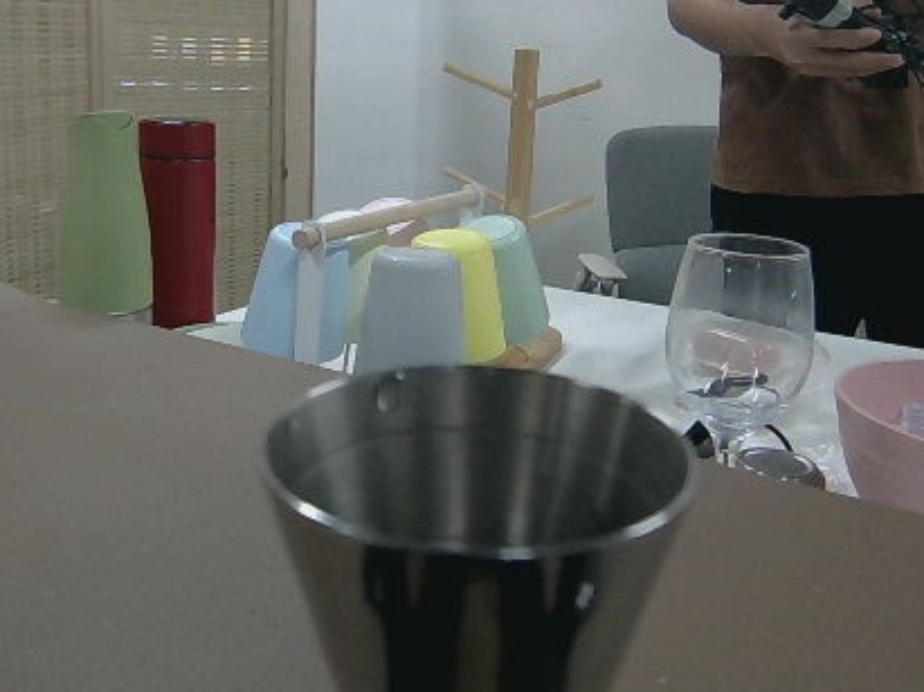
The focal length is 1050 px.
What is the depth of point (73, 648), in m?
0.337
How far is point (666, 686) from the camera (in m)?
0.326
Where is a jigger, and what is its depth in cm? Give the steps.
Position in the image: (457, 627)
Edges: (295, 570), (657, 570)
Size in the image = 657 - 295 = 362 px
True size ≈ 7.0 cm
Depth = focal length * true size / size in the image = 1050 * 7.0 / 362 = 20.3 cm
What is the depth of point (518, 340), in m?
0.773
